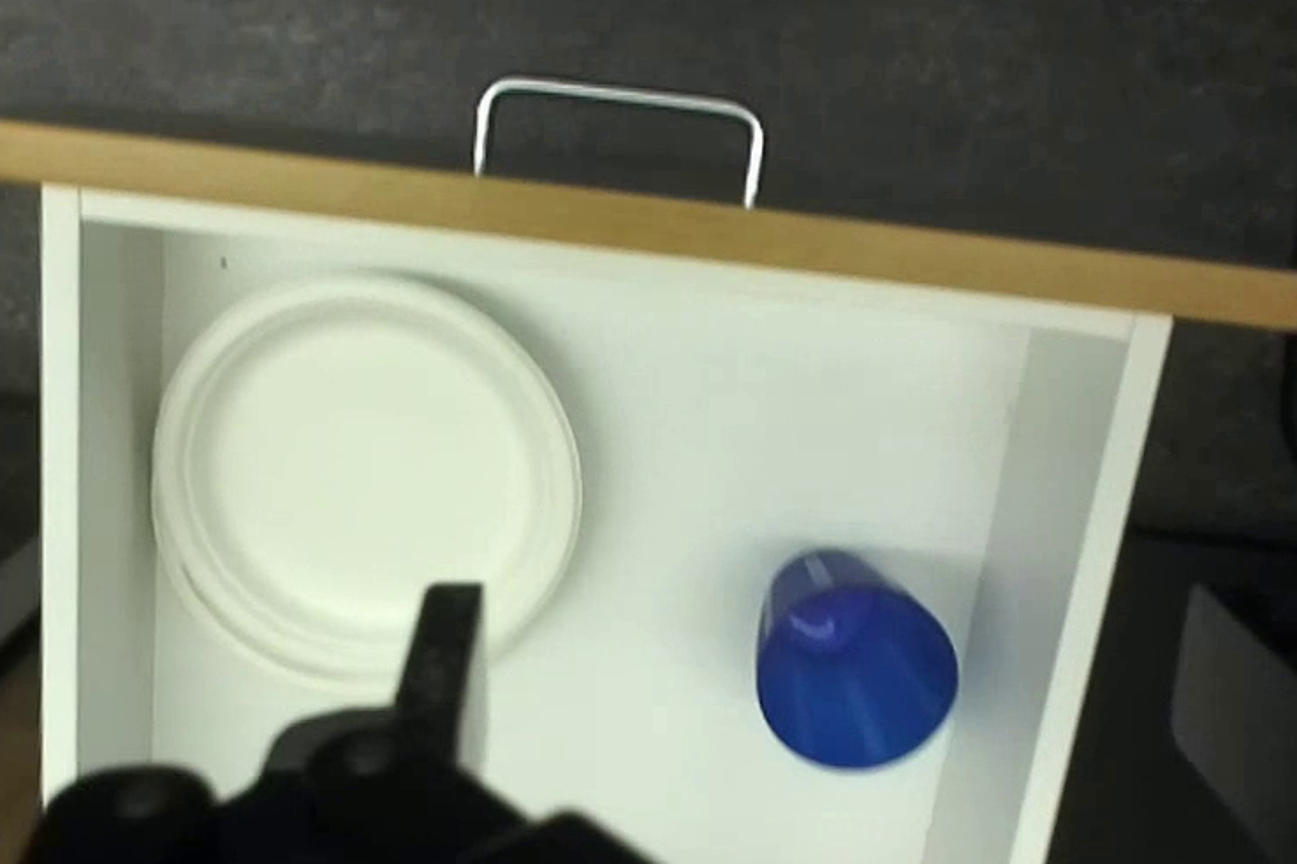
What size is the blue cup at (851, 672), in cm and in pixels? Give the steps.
Real span ≈ 7.9 cm
Opposite edges: (766, 607), (930, 734)
Apparent span = √((930 - 766)² + (734 - 607)²) = 207 px
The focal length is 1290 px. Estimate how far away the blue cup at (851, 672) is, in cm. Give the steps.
Distance = focal length · real span / apparent span = 1290 · 7.9 / 207 = 49.2 cm
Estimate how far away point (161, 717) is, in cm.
59.2
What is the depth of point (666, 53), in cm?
120.4
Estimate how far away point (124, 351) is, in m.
0.504
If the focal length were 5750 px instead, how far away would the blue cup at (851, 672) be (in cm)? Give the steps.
Distance = focal length · real span / apparent span = 5750 · 7.9 / 207 = 219.4 cm
